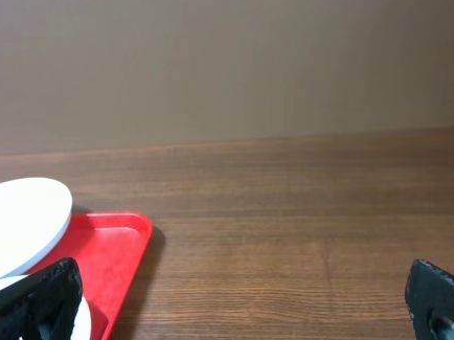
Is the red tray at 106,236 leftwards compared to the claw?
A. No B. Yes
B
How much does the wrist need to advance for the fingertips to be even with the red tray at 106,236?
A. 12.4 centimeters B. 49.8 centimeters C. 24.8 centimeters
C
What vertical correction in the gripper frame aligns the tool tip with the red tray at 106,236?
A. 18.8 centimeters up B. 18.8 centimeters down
B
